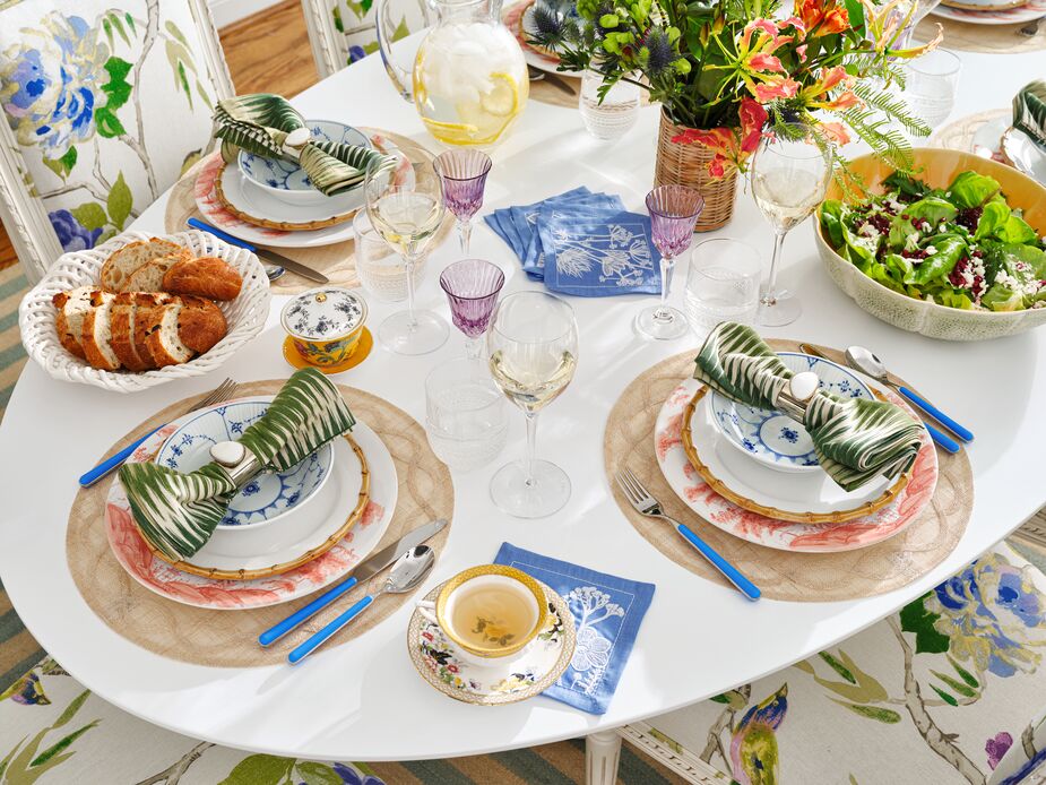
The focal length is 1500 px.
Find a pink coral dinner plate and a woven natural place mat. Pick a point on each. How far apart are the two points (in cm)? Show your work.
Pink coral dinner plate: at (257, 587), depth ~ 142.2 cm
Woven natural place mat: at (245, 627), depth ~ 140.8 cm
Difference across the image ~ 3.6 cm
Depth difference = 142.2 - 140.8 = 1.4 cm
Distance = sqrt(difference across the image**2 + depth difference**2) = sqrt(3.6**2 + 1.4**2) = 3.9 cm
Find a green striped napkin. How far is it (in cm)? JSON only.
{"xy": [213, 485], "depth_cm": 143.5}
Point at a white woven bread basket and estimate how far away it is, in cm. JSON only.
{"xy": [88, 274], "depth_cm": 171.0}
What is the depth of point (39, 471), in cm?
155.1
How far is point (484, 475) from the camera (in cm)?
154.7
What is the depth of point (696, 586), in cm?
144.2
